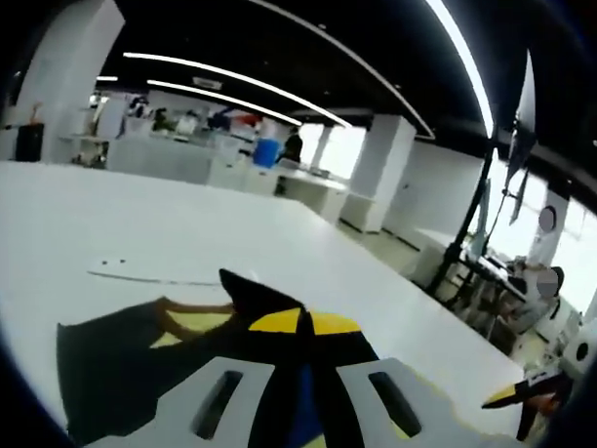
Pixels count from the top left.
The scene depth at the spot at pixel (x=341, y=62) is 2.50 metres.
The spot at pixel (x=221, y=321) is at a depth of 0.23 metres.
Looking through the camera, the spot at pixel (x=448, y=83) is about 1.77 metres away.
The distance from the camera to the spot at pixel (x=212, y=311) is 0.24 metres.
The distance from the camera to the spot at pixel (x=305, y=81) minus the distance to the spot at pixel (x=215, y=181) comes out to 1.70 metres.
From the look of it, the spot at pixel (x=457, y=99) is 2.00 metres from the camera.
